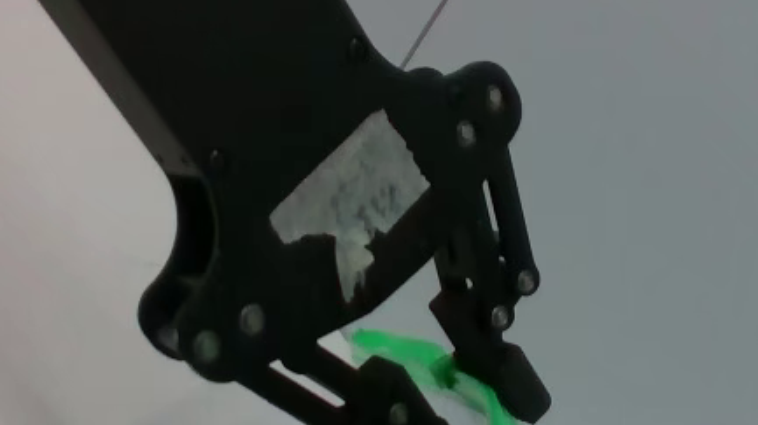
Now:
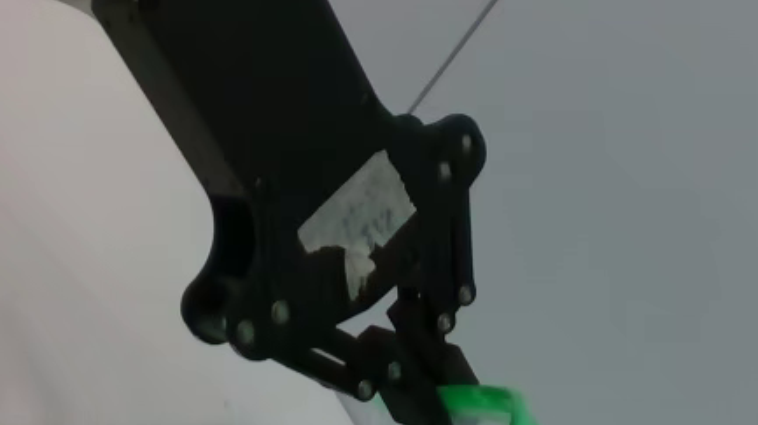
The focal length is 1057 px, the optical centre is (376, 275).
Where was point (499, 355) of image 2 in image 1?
[525, 316]
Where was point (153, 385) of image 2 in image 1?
[160, 371]
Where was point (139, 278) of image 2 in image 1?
[141, 261]
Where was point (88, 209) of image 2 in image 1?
[84, 191]
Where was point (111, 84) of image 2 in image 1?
hidden
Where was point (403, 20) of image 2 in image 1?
out of view
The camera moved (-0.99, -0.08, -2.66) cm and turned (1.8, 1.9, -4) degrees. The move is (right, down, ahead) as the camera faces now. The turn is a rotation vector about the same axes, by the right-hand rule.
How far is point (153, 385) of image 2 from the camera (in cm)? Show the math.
Same point in image 1: (160, 371)
Lens distortion: small
With the camera's turn undone = (160, 371) rotated by (-1.8, -1.9, 4) degrees = (115, 389)
Shift in x = 115 - 153 = -38 px
Pixels from centre = 115 - 376 = -261 px
Depth = (focal length · move right - pixels from centre · move ahead) / shift = (1057 · (-0.99) - (-261) · (-2.66)) / (-38) = (-1046.43 - 694.26) / (-38) = -1740.69 / (-38) = 45.8 cm
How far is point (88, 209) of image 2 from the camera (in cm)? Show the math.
Same point in image 1: (84, 191)
Lens distortion: small
With the camera's turn undone = (84, 191) rotated by (-1.8, -1.9, 4) degrees = (52, 202)
Shift in x = 52 - 88 = -36 px
Pixels from centre = 52 - 376 = -324 px
Depth = (focal length · move right - pixels from centre · move ahead) / shift = (1057 · (-0.99) - (-324) · (-2.66)) / (-36) = (-1046.43 - 861.84) / (-36) = -1908.27 / (-36) = 53.0 cm
